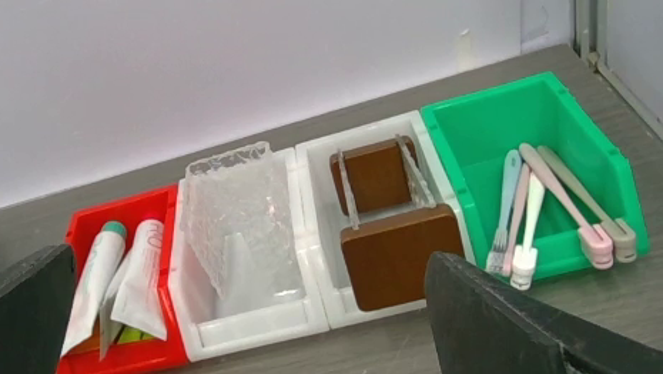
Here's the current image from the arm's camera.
### Forward gap along the tool axis between gripper tips and the white bin near 327,233, in cm? No need to be exact.
~23 cm

### Is the gripper more to the left than the white bin near 327,233 is? Return a boolean.
true

